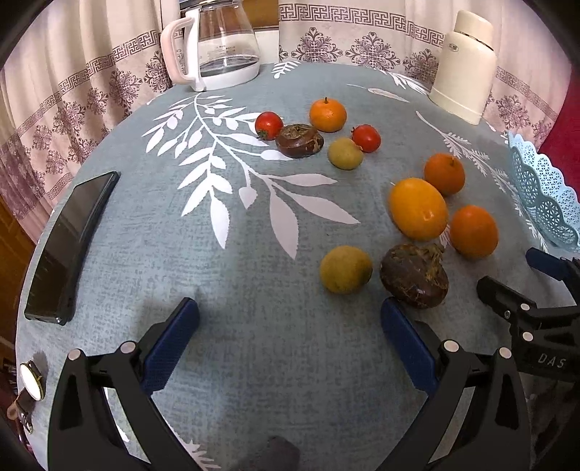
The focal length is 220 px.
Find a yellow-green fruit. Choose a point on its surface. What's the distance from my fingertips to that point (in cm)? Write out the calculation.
Where the fingertips would meet: pixel (287, 295), depth ≈ 13.1 cm
Yellow-green fruit: pixel (345, 269), depth ≈ 10.3 cm
Ahead = object depth - fingertip depth = 10.3 - 13.1 = -2.8 cm
Right of the fingertips ≈ 2.8 cm
Down from the fingertips ≈ -1.9 cm
Straight-line distance = sqrt(ahead^2 + right^2 + down^2) = sqrt((-2.8)^2 + 2.8^2 + (-1.9)^2) = 4.4 cm
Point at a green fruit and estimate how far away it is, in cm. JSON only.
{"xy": [345, 153], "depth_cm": 16.5}
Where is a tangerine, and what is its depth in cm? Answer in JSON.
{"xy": [327, 115], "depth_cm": 19.7}
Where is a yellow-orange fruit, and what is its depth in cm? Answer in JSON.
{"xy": [418, 208], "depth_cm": 11.9}
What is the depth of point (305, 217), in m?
0.147
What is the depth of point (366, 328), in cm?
10.3
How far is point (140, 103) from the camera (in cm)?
46.2
